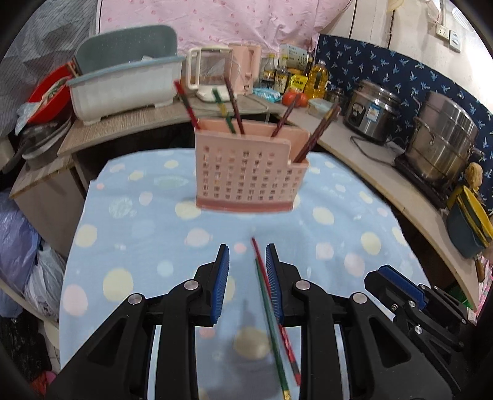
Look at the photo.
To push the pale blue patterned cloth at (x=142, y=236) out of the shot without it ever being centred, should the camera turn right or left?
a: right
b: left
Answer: a: right
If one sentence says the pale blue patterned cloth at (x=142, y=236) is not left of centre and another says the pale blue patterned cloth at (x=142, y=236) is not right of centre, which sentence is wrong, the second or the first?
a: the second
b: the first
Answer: b: the first
